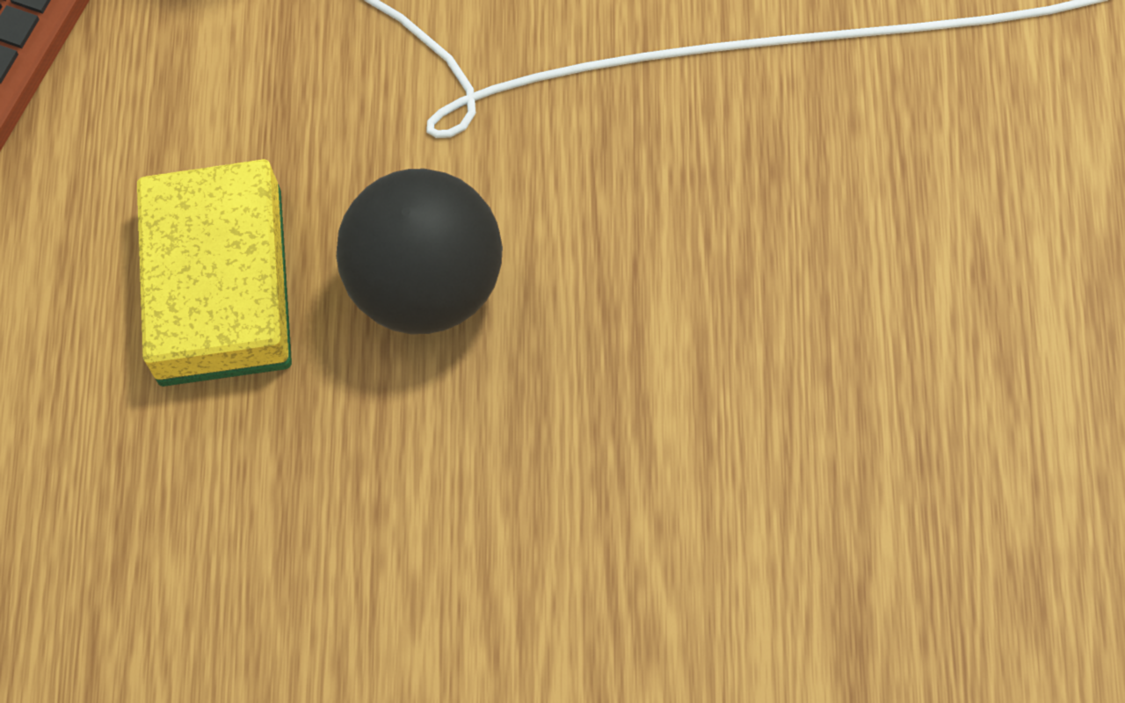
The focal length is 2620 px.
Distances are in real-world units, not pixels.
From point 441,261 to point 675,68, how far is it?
159mm

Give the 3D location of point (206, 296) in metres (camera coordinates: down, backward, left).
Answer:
(-0.022, -1.064, 0.144)

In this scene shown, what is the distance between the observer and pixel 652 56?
111.7 cm

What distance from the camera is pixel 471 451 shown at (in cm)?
105.0

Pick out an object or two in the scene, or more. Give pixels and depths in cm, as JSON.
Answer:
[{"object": "ball", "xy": [419, 251], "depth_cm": 102.0}]

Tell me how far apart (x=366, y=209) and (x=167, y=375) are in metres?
0.11

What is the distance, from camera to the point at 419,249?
1.02 metres

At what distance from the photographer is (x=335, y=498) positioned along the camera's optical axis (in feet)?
3.44

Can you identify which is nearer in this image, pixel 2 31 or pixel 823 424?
pixel 823 424

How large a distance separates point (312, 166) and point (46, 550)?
0.650ft

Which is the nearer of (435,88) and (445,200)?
(445,200)

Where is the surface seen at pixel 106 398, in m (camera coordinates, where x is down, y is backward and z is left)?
(0.019, -1.078, 0.187)

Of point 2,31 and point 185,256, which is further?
point 2,31

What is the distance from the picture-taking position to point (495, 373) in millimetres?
1064

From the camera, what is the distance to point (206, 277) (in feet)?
3.50

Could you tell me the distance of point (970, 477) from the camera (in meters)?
1.02

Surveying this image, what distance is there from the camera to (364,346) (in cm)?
107.6

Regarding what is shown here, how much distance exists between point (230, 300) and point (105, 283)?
71 millimetres
